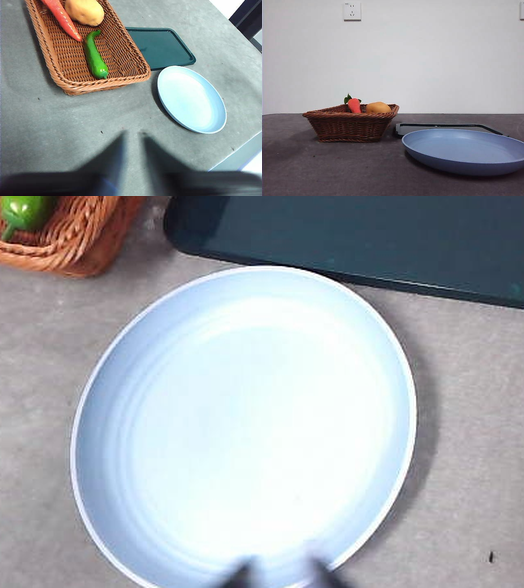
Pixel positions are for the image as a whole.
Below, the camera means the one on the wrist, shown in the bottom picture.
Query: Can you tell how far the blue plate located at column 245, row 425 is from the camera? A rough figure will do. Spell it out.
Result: Three hundred fifty-one millimetres.
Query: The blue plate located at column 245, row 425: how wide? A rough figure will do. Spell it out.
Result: One hundred ninety-nine millimetres.
